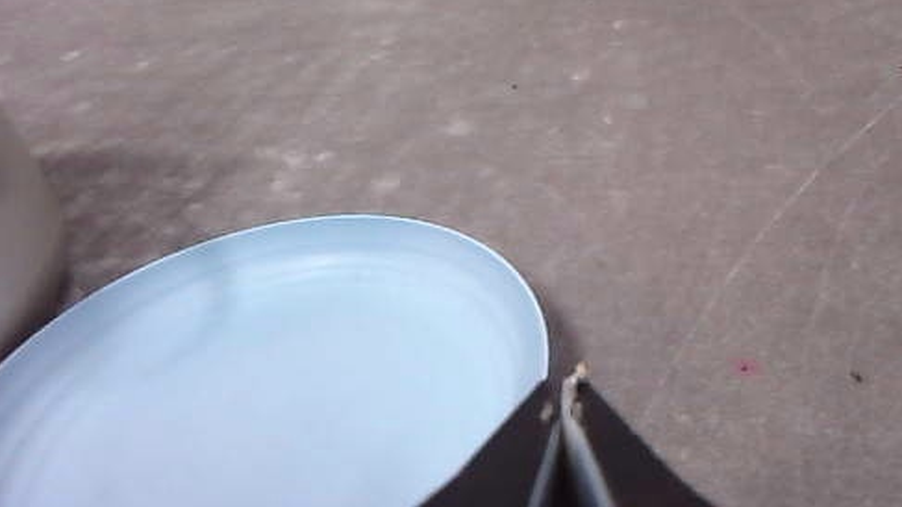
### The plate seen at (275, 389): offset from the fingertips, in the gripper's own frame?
left: 4.2 in / down: 3.6 in / forward: 6.0 in

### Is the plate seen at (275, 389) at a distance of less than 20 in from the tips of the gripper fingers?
yes

